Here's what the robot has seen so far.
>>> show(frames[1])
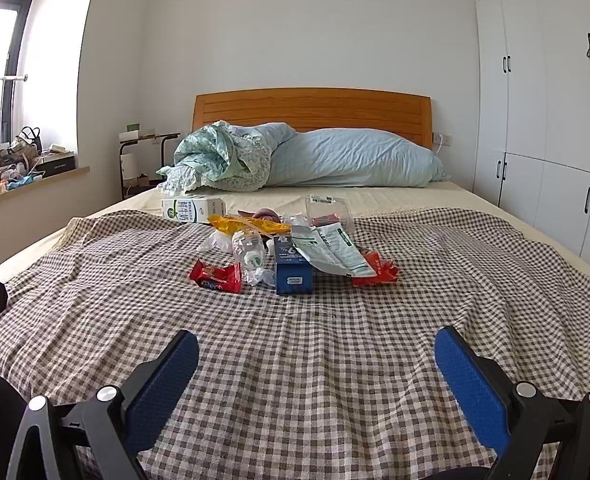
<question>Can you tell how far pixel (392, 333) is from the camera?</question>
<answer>37.2 centimeters</answer>
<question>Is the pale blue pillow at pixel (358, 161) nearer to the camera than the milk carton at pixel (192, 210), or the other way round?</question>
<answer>the milk carton</answer>
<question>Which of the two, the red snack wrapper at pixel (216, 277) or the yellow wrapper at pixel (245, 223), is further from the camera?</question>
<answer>the yellow wrapper</answer>
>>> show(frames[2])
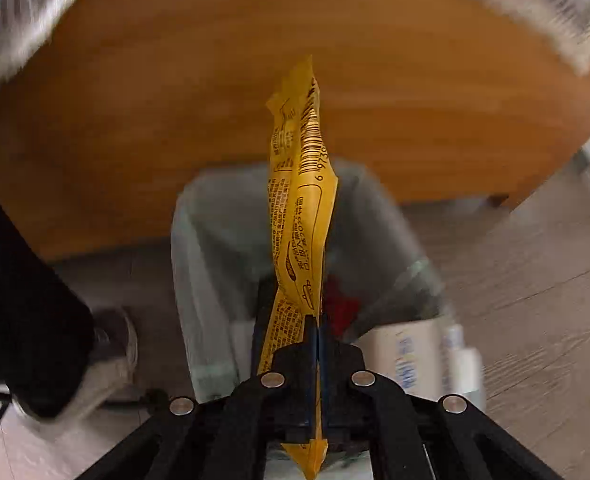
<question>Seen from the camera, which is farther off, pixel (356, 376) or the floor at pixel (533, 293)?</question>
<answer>the floor at pixel (533, 293)</answer>
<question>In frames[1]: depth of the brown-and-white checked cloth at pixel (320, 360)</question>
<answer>30.9 centimeters</answer>
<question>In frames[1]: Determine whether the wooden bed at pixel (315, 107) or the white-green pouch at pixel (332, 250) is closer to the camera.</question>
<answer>the white-green pouch</answer>
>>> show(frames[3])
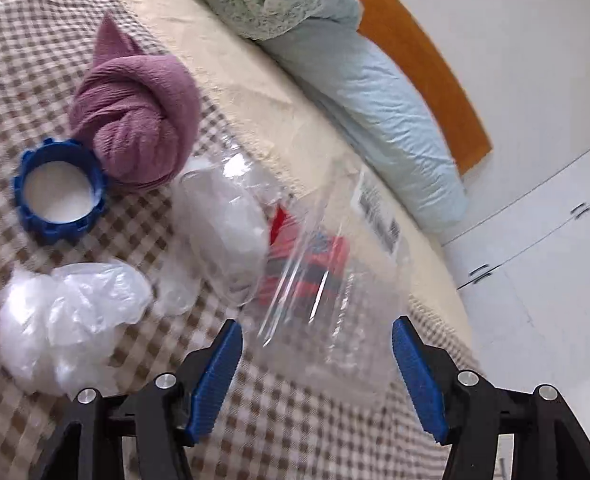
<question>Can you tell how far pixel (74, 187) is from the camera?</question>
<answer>11.9 centimeters</answer>
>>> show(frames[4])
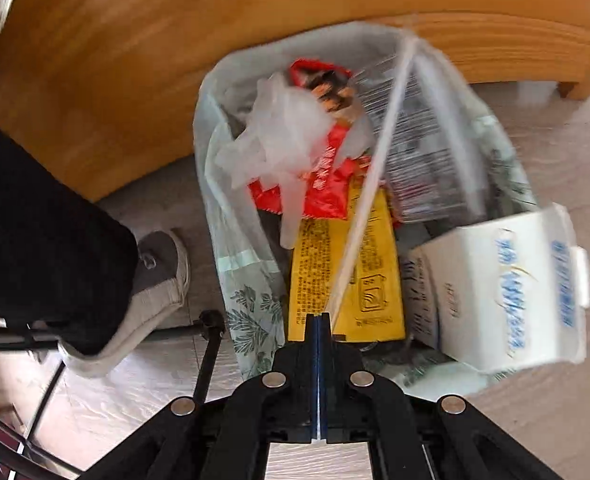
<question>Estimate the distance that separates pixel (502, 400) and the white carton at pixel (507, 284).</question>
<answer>30.4 centimeters</answer>
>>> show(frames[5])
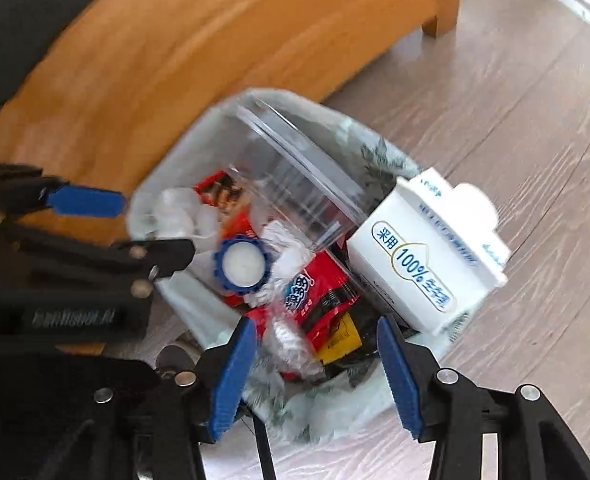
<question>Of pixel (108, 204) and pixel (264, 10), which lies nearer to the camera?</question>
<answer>pixel (108, 204)</answer>
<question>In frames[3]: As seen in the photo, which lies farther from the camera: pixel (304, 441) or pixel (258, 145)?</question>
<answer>pixel (258, 145)</answer>
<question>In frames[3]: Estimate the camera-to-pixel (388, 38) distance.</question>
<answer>110.6 centimeters</answer>
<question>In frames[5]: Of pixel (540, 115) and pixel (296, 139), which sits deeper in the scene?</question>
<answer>pixel (540, 115)</answer>
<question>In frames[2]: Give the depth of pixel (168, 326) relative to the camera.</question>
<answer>38.3 centimeters</answer>
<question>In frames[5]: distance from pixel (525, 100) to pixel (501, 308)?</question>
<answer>35.2 centimeters</answer>
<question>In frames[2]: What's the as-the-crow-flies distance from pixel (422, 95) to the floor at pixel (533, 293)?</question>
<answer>44.0 centimeters</answer>
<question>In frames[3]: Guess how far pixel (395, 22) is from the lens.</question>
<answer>106.8 centimeters</answer>
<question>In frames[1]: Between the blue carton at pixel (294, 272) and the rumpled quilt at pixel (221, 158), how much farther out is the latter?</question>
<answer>80.4 centimeters</answer>
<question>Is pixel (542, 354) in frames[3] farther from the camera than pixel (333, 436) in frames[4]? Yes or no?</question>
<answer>yes</answer>
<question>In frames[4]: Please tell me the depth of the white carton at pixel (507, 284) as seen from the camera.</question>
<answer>9.2 centimeters</answer>
